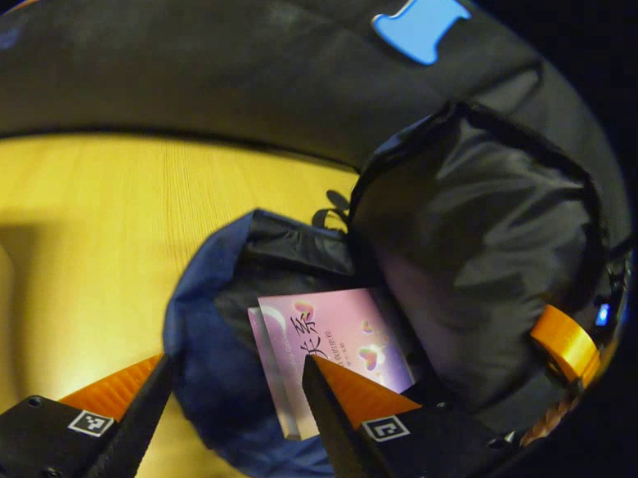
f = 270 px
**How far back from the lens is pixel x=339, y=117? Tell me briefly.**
Pixel x=339, y=117 sits 41.0 cm from the camera.

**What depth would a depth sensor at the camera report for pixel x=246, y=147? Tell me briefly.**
Seen from the camera, pixel x=246, y=147 lies at a depth of 44.6 cm.

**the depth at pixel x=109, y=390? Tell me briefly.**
Pixel x=109, y=390 appears at a camera distance of 6.7 cm.

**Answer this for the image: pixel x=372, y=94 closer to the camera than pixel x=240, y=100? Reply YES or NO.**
NO

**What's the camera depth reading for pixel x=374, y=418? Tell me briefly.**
The camera sees pixel x=374, y=418 at a depth of 7.8 cm.

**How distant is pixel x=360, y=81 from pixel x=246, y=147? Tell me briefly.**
Pixel x=246, y=147 and pixel x=360, y=81 sit about 24.9 cm from each other.

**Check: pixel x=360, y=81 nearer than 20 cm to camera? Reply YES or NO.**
NO

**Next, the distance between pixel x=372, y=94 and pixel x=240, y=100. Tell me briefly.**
distance from pixel x=372, y=94 to pixel x=240, y=100 is roughly 21.6 cm

